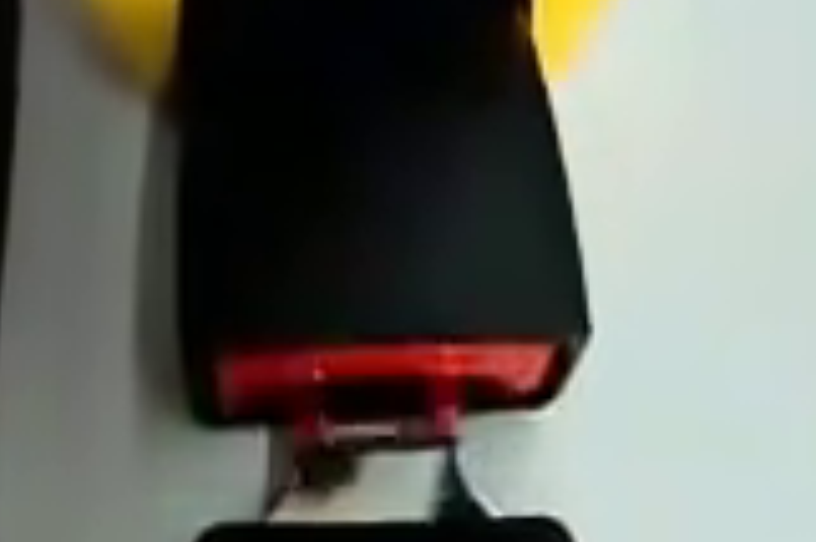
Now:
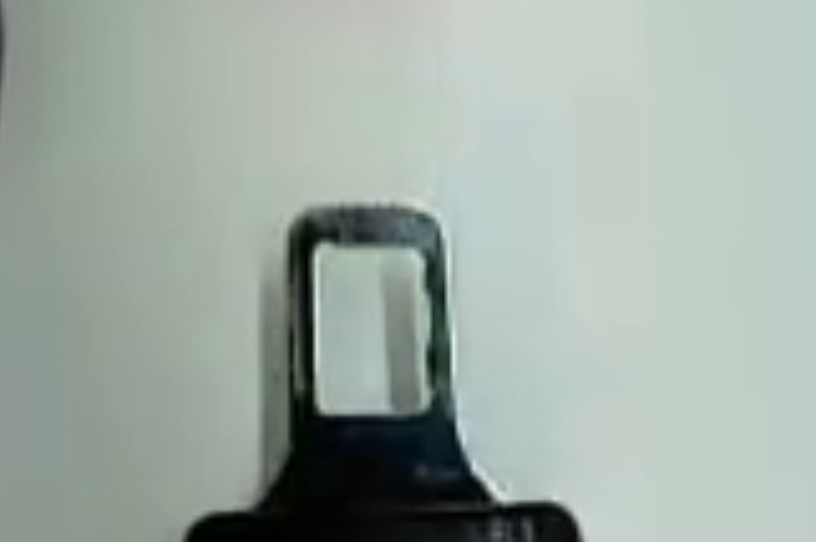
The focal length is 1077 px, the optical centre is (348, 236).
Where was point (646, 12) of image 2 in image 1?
out of view
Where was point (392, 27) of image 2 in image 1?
out of view
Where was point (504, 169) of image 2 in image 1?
out of view
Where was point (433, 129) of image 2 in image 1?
out of view
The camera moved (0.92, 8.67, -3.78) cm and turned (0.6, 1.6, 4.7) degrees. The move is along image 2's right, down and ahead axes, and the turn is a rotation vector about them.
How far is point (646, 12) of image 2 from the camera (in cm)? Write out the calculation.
Match in image 1: out of view, so can't triangulate
Depth: about 17.8 cm
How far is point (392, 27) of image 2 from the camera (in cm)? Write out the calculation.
Match in image 1: out of view, so can't triangulate
Depth: about 17.4 cm
